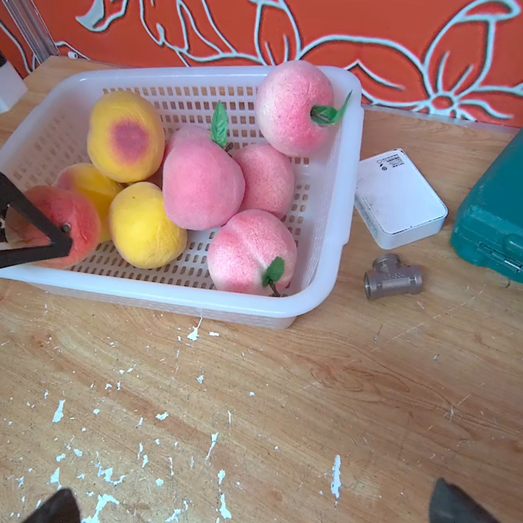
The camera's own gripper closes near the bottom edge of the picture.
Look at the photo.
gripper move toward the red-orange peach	15.4 centimeters left, then 0.6 centimeters up, then 24.6 centimeters forward
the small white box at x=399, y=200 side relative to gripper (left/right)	right
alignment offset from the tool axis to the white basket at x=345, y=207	6.6 centimeters right, then 2.3 centimeters up
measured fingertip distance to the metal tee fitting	27.5 centimeters
